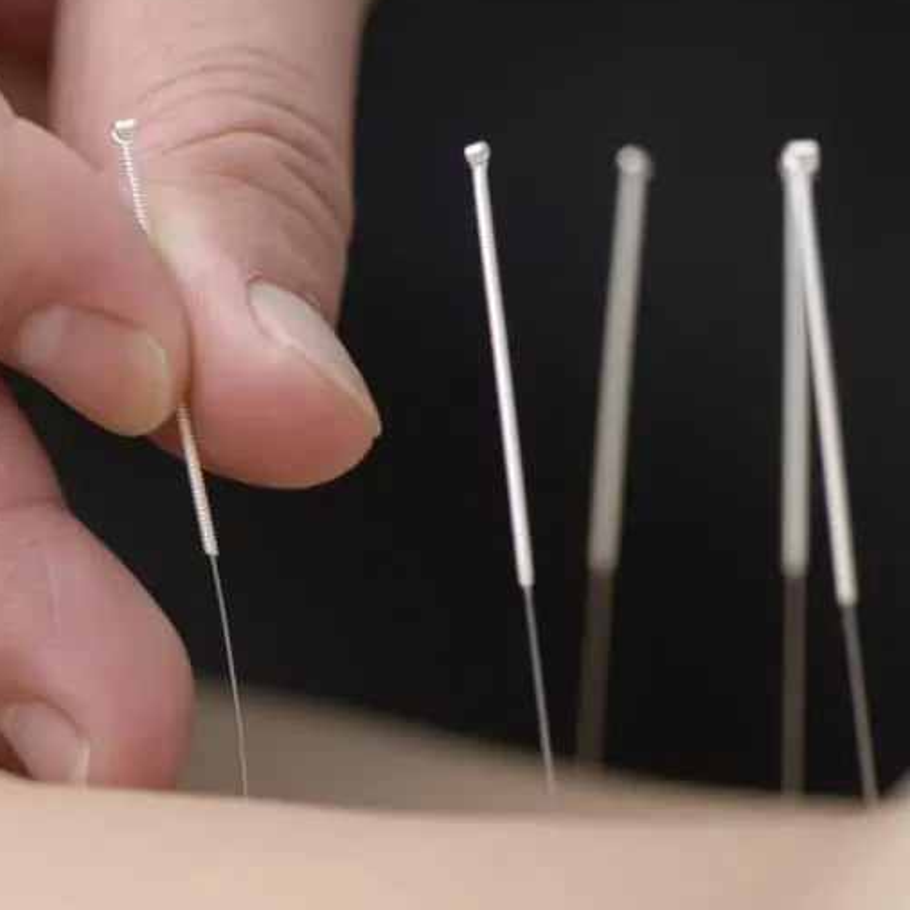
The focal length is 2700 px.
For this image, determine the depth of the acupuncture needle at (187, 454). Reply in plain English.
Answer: 18.6 centimetres, roughly.
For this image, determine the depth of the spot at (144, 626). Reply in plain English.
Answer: 18.4 centimetres, roughly.
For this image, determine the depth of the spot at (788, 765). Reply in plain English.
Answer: 22.7 centimetres, roughly.
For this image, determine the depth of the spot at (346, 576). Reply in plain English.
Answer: 24.8 centimetres, roughly.
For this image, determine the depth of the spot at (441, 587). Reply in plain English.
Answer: 24.5 centimetres, roughly.
